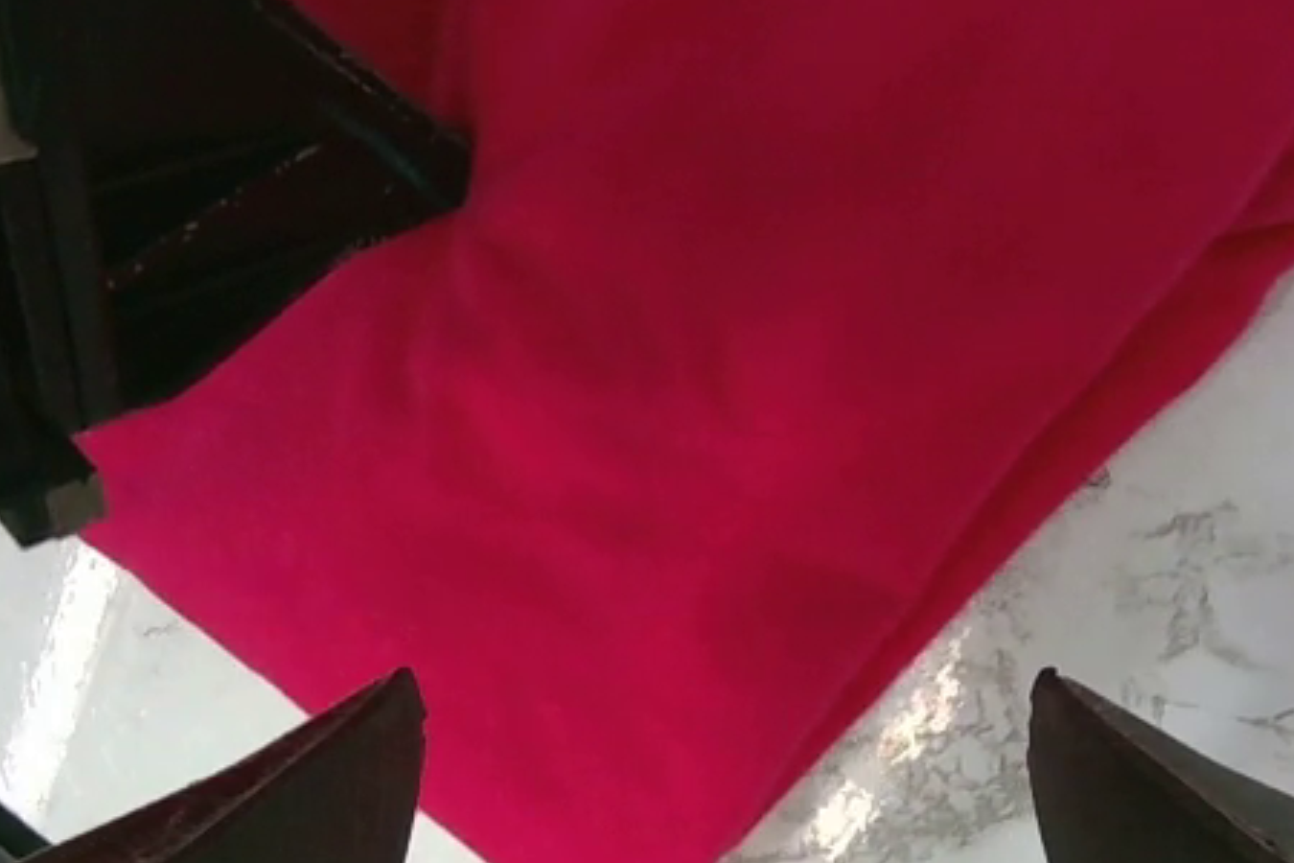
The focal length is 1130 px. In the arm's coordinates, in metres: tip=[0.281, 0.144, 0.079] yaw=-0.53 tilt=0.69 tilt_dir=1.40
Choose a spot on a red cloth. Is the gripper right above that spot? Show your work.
Red cloth: pixel (898, 171)
Going straight down, the gripper lands at: (805, 604)
Gap right in the image ≈ 0.015 m
Gap up in the image ≈ 0.071 m
Image right, in the arm's axes = (cos(yaw), sin(yaw)) = (cos(-0.53), sin(-0.53)) = (0.863, -0.506)
Image up, in the arm's axes = (-sin(yaw), cos(yaw)) = (0.506, 0.863)
Move = gap right × image right + gap up × image up = 0.015 × (0.863, -0.506) + 0.071 × (0.506, 0.863) = (0.049, 0.054) m
Target = tip + move = (0.281, 0.144) + (0.049, 0.054) = (0.330, 0.198) m
Length of the move = √(0.049² + 0.054²) = 0.073 m
Lined up (within 0.02 m)? 0.073 ≥ 0.02, so no
